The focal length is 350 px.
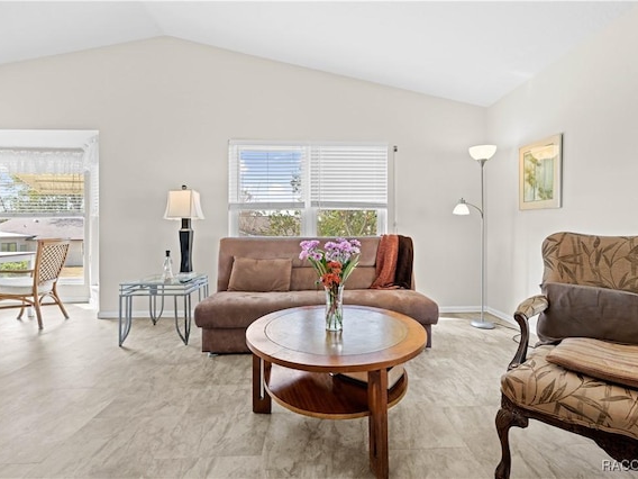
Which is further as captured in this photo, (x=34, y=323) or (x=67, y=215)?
(x=67, y=215)

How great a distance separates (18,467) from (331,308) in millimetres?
1523

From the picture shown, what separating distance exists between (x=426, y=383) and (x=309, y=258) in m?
1.17

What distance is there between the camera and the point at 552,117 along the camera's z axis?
3107 millimetres

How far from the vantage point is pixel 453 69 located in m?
3.47

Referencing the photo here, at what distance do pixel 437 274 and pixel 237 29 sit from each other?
11.2 ft

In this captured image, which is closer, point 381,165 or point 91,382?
point 91,382

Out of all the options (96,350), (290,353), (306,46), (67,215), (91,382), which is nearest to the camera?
(290,353)

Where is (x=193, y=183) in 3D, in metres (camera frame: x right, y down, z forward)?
(-1.42, -0.63, 4.06)

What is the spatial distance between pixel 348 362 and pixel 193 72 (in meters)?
3.81

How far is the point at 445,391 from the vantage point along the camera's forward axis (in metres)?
2.17

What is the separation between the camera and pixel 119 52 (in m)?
3.95

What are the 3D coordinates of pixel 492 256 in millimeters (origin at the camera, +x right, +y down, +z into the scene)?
(1996, 199, 4023)

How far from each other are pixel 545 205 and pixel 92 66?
4.88m

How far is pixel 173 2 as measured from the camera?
10.6ft

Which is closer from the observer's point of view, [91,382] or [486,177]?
[91,382]

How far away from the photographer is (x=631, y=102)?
7.74ft

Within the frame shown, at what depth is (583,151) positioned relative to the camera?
2763 millimetres

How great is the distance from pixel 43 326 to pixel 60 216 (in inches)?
68.2

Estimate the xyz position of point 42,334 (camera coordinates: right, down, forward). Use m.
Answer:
(-2.60, 0.89, 3.38)

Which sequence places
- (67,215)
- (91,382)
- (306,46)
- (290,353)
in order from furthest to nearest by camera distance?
(67,215) > (306,46) > (91,382) > (290,353)

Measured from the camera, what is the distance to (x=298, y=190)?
4150mm

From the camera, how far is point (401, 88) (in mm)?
4075
